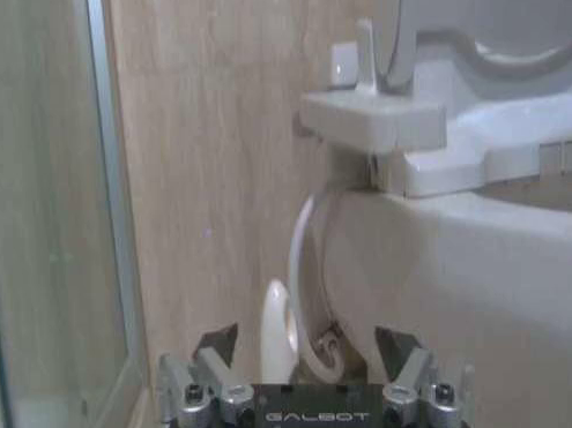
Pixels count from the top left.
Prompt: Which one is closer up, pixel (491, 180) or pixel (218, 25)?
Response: pixel (491, 180)

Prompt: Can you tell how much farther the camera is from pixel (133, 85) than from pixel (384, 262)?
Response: 12.0 in

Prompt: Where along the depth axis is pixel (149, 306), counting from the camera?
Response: 29.6 in

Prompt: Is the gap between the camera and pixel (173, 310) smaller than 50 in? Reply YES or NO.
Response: YES

